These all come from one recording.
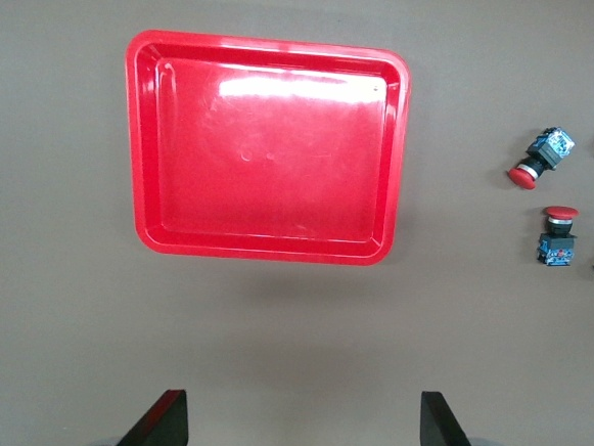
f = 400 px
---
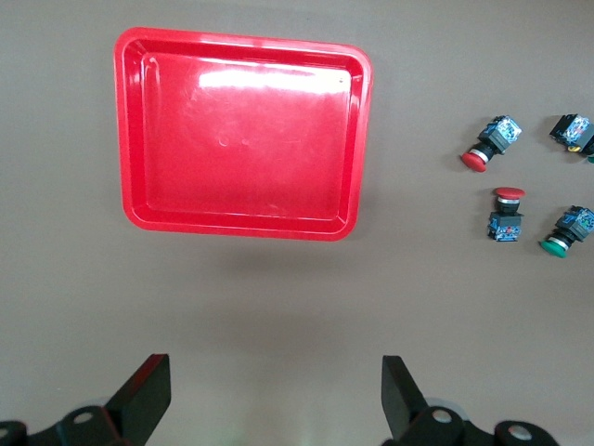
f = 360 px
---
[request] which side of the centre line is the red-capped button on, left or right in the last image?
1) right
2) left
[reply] 1
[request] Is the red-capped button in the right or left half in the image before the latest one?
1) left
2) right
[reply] 2
